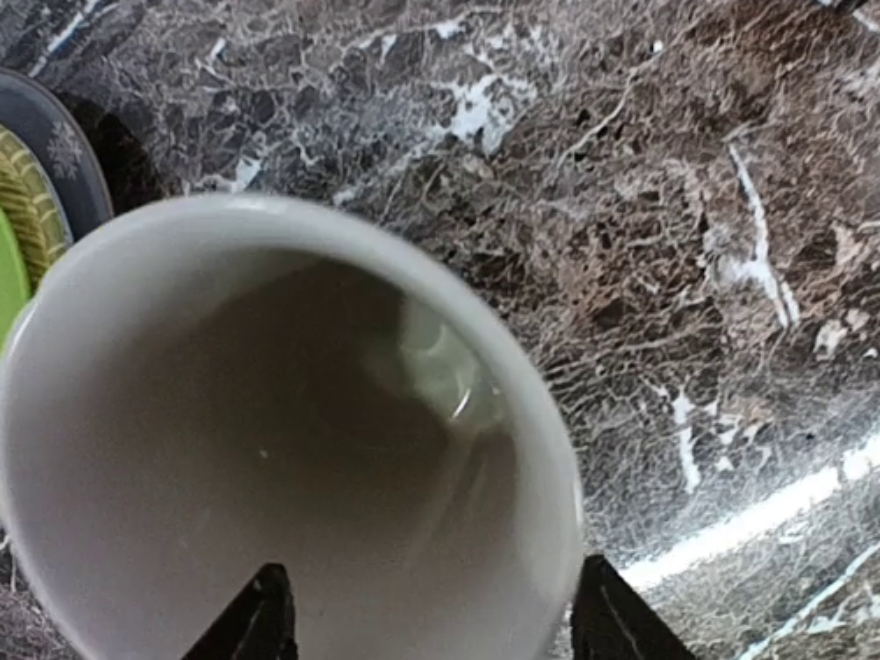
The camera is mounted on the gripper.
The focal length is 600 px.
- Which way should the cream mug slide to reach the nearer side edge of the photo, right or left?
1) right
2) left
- 2
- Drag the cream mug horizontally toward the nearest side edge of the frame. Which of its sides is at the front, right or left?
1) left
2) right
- 1
